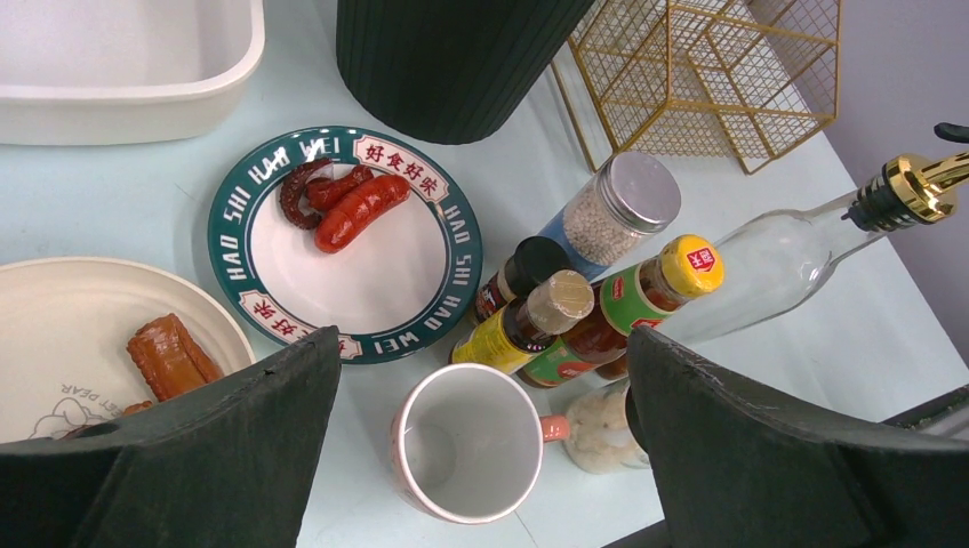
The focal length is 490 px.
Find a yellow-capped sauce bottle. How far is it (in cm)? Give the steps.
Location: (515, 333)
Opposite edges: (507, 306), (540, 351)
Apparent size = √((540 − 507)² + (351 − 306)²) = 56 px
Real size ≈ 3.3 cm
Distance = focal length × real size ÷ apparent size = 490 × 3.3 ÷ 56 = 28.9 cm
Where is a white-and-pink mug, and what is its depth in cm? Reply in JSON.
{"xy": [469, 430], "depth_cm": 32.1}
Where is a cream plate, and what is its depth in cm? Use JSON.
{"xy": [79, 303], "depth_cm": 29.5}
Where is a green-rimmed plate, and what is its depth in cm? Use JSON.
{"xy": [389, 290], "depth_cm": 37.9}
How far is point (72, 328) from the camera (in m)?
0.291
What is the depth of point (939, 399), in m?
0.596
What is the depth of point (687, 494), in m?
0.104
